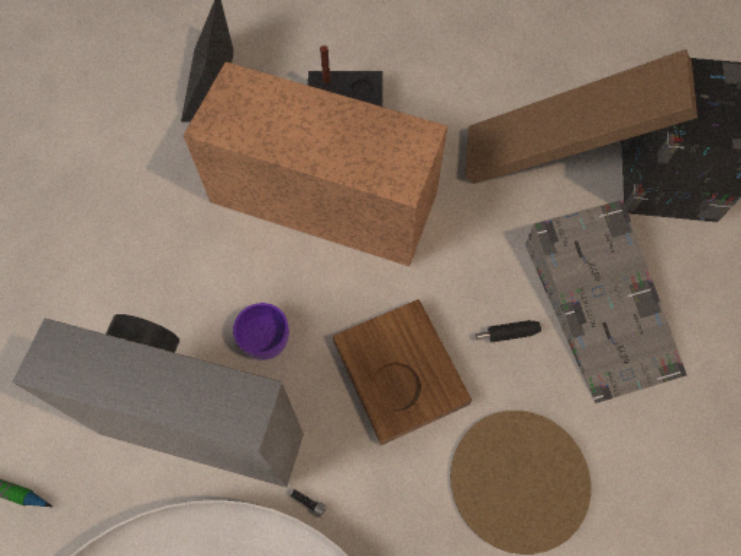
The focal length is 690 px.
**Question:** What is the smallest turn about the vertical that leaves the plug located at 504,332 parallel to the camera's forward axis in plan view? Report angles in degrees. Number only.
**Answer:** 80

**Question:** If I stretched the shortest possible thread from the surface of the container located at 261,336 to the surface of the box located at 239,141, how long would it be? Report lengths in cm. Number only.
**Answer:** 7.2

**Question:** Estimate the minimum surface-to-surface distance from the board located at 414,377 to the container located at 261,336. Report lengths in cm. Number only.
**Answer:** 3.2

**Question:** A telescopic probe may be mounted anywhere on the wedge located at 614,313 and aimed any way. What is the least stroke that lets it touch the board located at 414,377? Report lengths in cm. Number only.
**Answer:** 8.6

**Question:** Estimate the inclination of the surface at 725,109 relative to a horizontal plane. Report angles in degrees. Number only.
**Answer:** 0

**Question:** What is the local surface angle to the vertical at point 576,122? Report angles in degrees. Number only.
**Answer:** 52

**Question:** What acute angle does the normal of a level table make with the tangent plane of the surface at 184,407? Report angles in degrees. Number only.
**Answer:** 90

